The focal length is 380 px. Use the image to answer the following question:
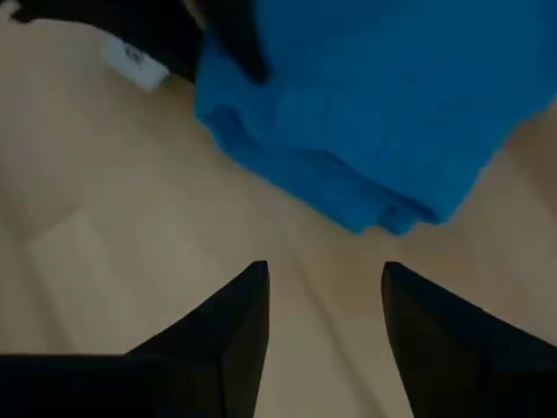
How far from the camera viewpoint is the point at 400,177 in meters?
0.144

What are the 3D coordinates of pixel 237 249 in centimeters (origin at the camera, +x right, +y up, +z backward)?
(-2.1, -2.1, -19.8)

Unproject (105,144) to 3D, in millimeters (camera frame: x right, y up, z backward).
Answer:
(-95, 35, -211)

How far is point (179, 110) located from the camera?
205 mm

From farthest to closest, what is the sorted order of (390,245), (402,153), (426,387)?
1. (390,245)
2. (402,153)
3. (426,387)

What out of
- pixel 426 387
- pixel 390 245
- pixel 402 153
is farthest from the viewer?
pixel 390 245

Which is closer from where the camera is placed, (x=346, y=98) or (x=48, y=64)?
(x=346, y=98)

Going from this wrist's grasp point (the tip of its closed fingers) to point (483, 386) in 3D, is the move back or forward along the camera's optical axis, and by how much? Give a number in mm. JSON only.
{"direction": "back", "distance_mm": 51}

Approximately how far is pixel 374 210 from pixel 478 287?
6.9cm

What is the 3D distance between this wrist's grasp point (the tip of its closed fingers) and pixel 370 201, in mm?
62

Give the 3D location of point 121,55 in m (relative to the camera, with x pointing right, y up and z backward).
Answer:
(-0.076, 0.074, -0.185)

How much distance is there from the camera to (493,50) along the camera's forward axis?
0.146 meters

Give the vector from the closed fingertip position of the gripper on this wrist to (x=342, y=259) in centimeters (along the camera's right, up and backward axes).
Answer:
(1.8, -0.6, -8.1)

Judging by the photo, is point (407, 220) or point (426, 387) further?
point (407, 220)

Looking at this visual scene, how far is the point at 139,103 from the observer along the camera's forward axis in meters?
0.209

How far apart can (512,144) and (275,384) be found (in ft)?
0.549

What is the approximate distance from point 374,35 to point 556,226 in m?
0.124

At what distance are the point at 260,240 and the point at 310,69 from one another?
0.289 feet

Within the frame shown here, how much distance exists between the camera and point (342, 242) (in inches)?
7.47

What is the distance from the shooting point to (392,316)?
3.74 inches

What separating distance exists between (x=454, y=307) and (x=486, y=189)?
0.420 ft

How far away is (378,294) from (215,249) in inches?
3.41

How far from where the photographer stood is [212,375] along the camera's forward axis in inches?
2.17

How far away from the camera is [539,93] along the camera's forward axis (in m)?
0.144

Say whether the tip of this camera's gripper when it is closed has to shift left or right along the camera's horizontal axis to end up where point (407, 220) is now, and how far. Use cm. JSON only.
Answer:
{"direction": "right", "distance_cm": 4.3}

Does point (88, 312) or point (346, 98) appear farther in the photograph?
point (88, 312)

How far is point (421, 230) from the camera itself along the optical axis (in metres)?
0.184
